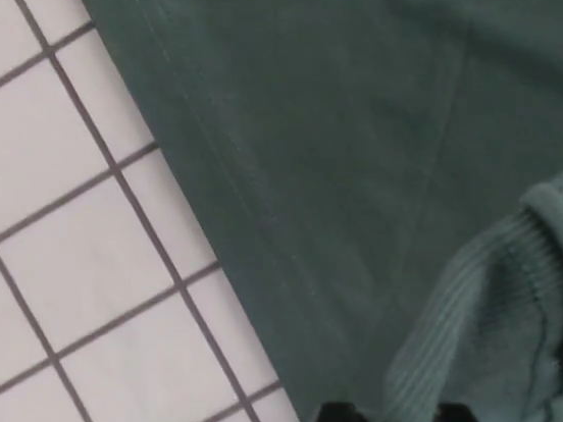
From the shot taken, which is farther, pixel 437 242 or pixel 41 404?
pixel 41 404

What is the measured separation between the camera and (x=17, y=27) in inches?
11.09

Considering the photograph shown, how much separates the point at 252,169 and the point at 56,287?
7.0 centimetres

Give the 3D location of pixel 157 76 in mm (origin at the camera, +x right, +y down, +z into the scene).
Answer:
(-35, -38, 271)

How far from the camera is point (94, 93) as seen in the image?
0.277m

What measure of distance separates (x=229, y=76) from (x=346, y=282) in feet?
0.220

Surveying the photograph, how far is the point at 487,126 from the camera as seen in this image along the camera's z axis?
0.247 metres

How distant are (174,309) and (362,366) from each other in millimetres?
58

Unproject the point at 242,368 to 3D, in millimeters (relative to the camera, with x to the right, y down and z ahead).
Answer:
(-11, 46, 270)

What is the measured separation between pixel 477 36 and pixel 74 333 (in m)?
0.146

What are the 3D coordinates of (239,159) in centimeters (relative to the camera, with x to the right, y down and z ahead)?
(-1.2, -1.5, 26.6)

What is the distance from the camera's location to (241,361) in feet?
0.885

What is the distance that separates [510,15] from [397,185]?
0.055 m

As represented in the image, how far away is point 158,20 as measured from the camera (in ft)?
0.884

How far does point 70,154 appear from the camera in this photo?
28.0 centimetres

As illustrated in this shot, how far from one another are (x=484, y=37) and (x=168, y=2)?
90mm

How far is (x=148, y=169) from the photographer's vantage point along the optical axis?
0.274 metres

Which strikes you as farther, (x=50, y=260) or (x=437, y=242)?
(x=50, y=260)

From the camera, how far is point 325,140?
0.850 feet

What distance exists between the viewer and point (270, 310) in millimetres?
266
